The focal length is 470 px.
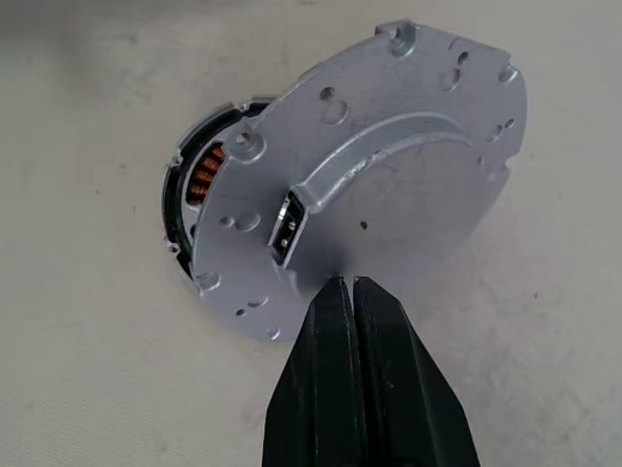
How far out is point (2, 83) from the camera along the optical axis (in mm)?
193

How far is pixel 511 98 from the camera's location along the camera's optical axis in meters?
0.109

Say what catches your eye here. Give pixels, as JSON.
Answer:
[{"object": "motor housing", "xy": [195, 193]}]

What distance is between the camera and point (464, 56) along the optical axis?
96mm

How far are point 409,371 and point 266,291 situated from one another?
4.7 cm

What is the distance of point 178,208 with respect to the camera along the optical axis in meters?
0.163

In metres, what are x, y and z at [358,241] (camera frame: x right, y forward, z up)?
(0.010, 0.103, -0.002)

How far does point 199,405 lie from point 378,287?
94mm

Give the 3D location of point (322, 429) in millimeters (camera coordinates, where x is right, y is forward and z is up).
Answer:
(1, 62, -25)

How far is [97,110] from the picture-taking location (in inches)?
7.60

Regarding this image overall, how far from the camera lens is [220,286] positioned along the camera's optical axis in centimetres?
10.4

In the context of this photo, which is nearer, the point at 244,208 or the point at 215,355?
the point at 244,208

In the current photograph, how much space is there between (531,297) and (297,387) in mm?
142

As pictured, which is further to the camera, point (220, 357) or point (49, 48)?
point (49, 48)

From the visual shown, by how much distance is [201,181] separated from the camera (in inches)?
6.37

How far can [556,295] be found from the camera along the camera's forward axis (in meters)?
0.183
